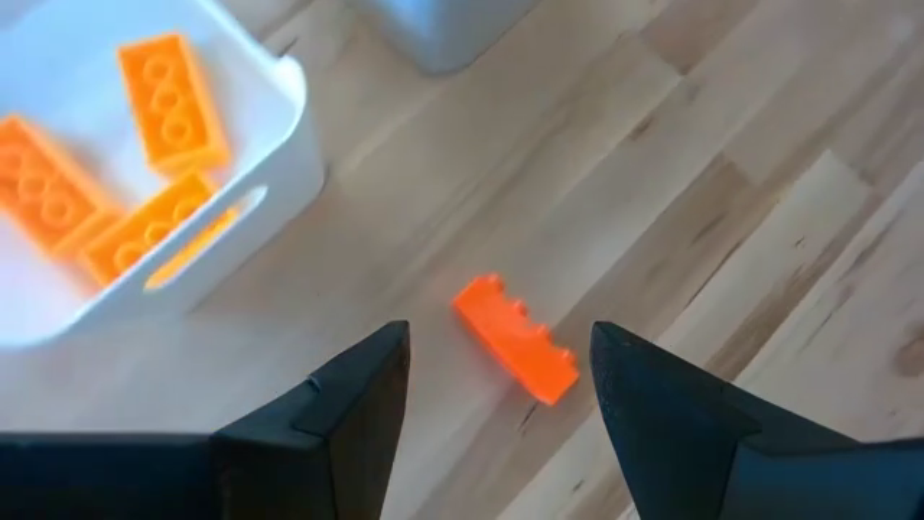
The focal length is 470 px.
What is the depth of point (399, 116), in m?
0.255
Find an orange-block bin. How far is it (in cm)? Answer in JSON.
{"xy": [62, 210], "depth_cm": 21.7}
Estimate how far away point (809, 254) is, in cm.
25.8
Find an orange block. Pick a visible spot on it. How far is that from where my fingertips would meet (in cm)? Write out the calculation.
Where the fingertips would meet: at (508, 346), depth: about 11.0 cm
Orange block: at (534, 360), depth: about 21.0 cm
Forward = object depth - fingertip depth = 21.0 - 11.0 = 10.0 cm
Right of the fingertips: about 2.1 cm
Down from the fingertips: about 2.4 cm
Straight-line distance = sqrt(forward^2 + right^2 + down^2) = sqrt(10.0^2 + 2.1^2 + 2.4^2) = 10.5 cm
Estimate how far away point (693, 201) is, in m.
0.258
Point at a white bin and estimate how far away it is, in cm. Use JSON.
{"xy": [62, 35], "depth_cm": 24.5}
